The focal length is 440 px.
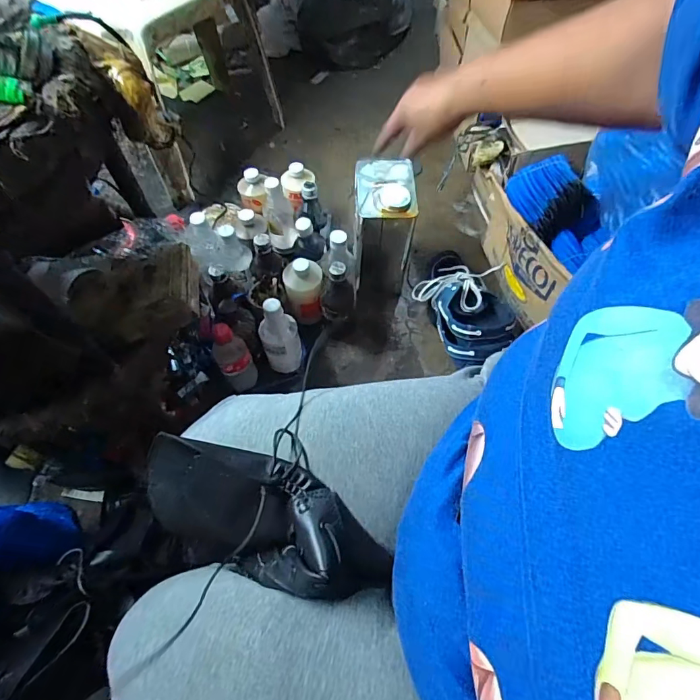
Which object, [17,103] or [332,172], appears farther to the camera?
[332,172]

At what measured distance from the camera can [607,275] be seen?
169 mm

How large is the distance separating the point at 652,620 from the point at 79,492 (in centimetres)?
83.6

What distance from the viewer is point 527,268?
804mm

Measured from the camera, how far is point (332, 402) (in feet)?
1.190

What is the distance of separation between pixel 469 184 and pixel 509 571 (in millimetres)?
1050

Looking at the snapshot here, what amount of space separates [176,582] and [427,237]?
87.5 centimetres

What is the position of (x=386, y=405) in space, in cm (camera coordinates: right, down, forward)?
(2.9, 4.5, 35.1)

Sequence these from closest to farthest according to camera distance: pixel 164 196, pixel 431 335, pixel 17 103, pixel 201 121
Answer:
1. pixel 17 103
2. pixel 431 335
3. pixel 164 196
4. pixel 201 121

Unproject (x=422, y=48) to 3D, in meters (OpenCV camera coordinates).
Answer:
(0.247, -1.029, 1.485)

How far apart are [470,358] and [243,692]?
619 mm

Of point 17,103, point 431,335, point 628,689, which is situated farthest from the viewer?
point 431,335

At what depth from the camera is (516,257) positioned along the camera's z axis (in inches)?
32.52

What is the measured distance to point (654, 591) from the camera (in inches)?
5.00

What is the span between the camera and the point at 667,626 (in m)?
0.122

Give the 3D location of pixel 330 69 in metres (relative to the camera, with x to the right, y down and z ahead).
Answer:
(-0.062, -0.876, 1.362)

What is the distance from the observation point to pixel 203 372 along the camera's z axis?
2.603 feet

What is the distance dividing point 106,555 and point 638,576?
0.619 m

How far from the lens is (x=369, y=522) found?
12.76 inches

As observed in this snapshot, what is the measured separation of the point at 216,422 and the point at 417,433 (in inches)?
6.56

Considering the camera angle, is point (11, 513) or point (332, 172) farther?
point (332, 172)

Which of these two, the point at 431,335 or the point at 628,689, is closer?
the point at 628,689

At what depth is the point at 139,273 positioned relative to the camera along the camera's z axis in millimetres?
557
